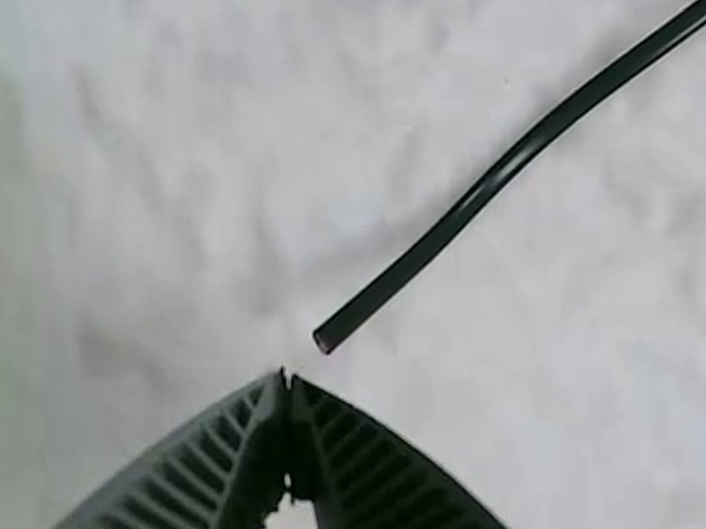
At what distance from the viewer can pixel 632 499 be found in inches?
5.92

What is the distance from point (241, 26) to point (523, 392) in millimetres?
92

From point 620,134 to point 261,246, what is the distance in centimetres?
7.3

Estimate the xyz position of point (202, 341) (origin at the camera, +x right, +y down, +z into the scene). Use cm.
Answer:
(-3.1, 1.6, 15.6)

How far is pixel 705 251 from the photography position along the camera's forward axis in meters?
0.150

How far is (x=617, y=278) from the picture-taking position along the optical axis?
0.496 ft

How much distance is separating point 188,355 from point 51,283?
33 millimetres

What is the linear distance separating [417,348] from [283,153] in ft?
0.155

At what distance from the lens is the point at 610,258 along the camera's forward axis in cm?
15.1

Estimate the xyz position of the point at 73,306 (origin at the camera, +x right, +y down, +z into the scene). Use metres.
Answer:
(-0.058, 0.009, 0.158)

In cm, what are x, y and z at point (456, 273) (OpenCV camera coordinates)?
(2.0, 0.2, 15.3)

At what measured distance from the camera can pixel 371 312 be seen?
0.479 feet

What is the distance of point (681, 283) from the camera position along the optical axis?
150 millimetres

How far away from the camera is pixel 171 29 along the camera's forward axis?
15.7cm

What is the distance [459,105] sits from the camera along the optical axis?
15.3 centimetres

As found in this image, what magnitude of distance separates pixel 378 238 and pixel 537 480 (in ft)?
0.183

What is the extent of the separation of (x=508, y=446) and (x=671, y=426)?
1.20 inches

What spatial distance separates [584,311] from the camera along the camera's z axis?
151mm
